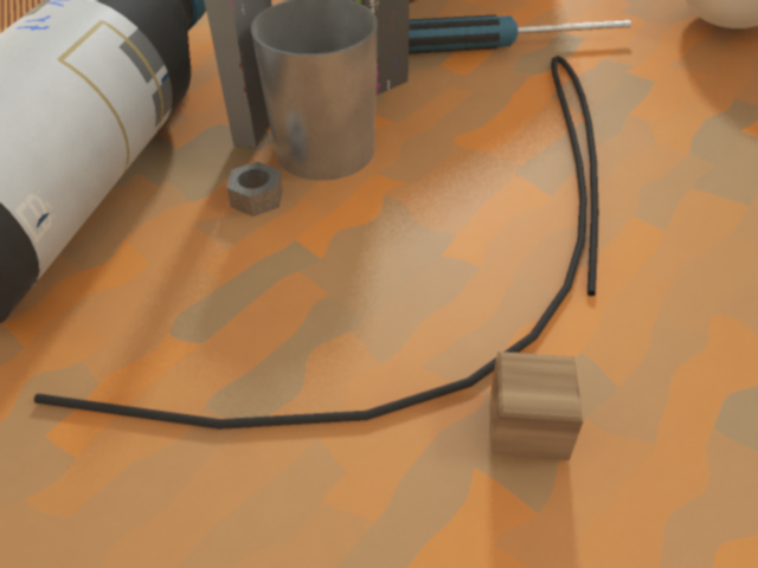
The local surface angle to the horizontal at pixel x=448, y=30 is 52 degrees.
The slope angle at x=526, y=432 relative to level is 90 degrees.
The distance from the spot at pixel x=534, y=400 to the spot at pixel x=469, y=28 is 22.6 cm.
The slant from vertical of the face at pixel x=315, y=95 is 2 degrees.
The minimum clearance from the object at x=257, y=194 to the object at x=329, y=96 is 1.0 cm.
